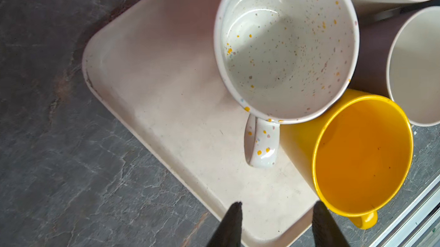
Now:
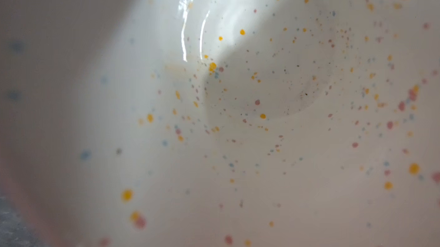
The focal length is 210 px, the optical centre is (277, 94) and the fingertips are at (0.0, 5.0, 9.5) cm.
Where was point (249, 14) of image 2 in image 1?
[255, 27]
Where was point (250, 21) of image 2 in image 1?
[255, 31]
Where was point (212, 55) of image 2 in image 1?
[231, 44]
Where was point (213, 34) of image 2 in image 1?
[234, 33]
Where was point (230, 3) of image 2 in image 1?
[246, 19]
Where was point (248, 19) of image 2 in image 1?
[254, 30]
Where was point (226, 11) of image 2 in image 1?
[243, 23]
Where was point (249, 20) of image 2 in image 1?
[255, 30]
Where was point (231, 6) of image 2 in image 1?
[246, 21]
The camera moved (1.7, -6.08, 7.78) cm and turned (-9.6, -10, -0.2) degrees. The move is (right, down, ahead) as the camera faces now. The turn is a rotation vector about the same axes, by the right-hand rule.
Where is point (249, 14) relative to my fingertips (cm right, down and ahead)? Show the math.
Match in image 1: (255, 27)
Lens distortion: small, but non-square pixels can throw off triangulation
Depth ≈ 9.9 cm
Right of the camera ≈ -1.3 cm
Down from the camera ≈ -3.5 cm
Offset = (right, down, depth) − fingertips = (-1.3, -3.5, 9.9) − (0.0, 5.0, 9.5) = (-1.3, -8.5, 0.4) cm
Between the fingers? no
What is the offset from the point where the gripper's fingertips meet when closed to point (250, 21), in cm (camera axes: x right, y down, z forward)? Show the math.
Match in image 1: (255, 31)
Lens distortion: small, but non-square pixels can throw off triangulation
Depth ≈ 10.1 cm
Right of the camera ≈ -1.3 cm
Down from the camera ≈ -3.3 cm
Offset = (right, down, depth) − fingertips = (-1.3, -3.3, 10.1) − (0.0, 5.0, 9.5) = (-1.3, -8.3, 0.6) cm
Between the fingers? no
